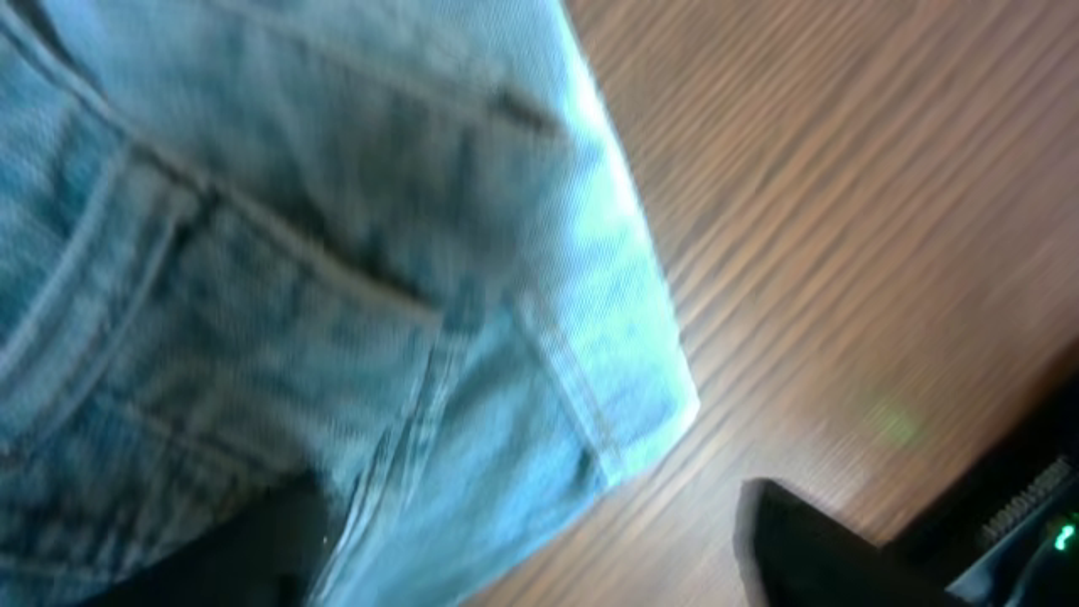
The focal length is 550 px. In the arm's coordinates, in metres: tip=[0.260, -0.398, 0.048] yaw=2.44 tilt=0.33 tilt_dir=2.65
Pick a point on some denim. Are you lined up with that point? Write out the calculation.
Denim: at (334, 289)
Spot straight below the gripper: (471, 356)
Offset right in the picture ≈ -0.031 m
Offset up in the picture ≈ 0.022 m
Picture right, in the arm's axes = (cos(yaw), sin(yaw)) = (cos(2.44), sin(2.44)) = (-0.764, 0.645)
Picture up, in the arm's axes = (-sin(yaw), cos(yaw)) = (-0.645, -0.764)
Move = offset right × picture right + offset up × picture up = -0.031 × (-0.764, 0.645) + 0.022 × (-0.645, -0.764) = (0.009, -0.037) m
New position = tip + move = (0.260, -0.398) + (0.009, -0.037) = (0.269, -0.435) m
Length of the move = √(0.009² + (-0.037)²) = 0.038 m
Lined up (within 0.02 m)? 0.038 ≥ 0.02, so no
